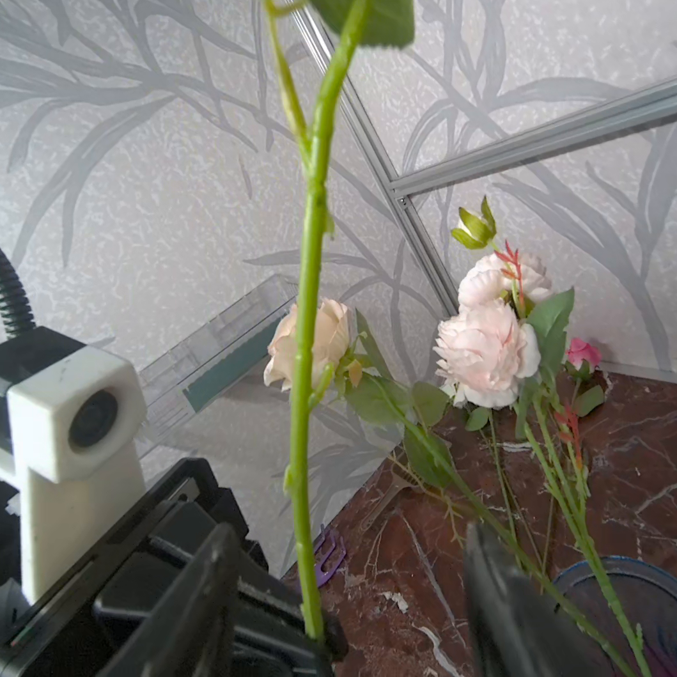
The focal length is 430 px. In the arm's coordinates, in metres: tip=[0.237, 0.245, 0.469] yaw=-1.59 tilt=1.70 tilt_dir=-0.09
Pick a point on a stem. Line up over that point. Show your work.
Stem: at (350, 39)
Going straight down, the gripper lands: below the image
Error right in the image ~ 0.053 m
Error up in the image ~ 0.035 m
Image right, in the arm's axes = (cos(yaw), sin(yaw)) = (cos(-1.59), sin(-1.59)) = (-0.019, -1.000)
Image up, in the arm's axes = (-sin(yaw), cos(yaw)) = (1.000, -0.019)
Move = error right * image right + error up * image up = 0.053 * (-0.019, -1.000) + 0.035 * (1.000, -0.019) = (0.034, -0.054) m
New position = tip + move = (0.237, 0.245) + (0.034, -0.054) = (0.271, 0.191) m
Distance to move = sqrt(0.034**2 + (-0.054)**2) = 0.064 m
Lined up already (within 0.02 m)? 0.064 >= 0.02, so no
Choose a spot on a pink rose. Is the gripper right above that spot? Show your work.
Pink rose: at (486, 348)
Going straight down, the gripper lands: below the image
Error right in the image ~ 0.062 m
Error up in the image ~ 0.180 m
Image right, in the arm's axes = (cos(yaw), sin(yaw)) = (cos(-1.59), sin(-1.59)) = (-0.019, -1.000)
Image up, in the arm's axes = (-sin(yaw), cos(yaw)) = (1.000, -0.019)
Move = error right * image right + error up * image up = 0.062 * (-0.019, -1.000) + 0.180 * (1.000, -0.019) = (0.179, -0.065) m
New position = tip + move = (0.237, 0.245) + (0.179, -0.065) = (0.416, 0.180) m
Distance to move = sqrt(0.179**2 + (-0.065)**2) = 0.190 m
Lined up (within 0.02 m)? 0.190 >= 0.02, so no
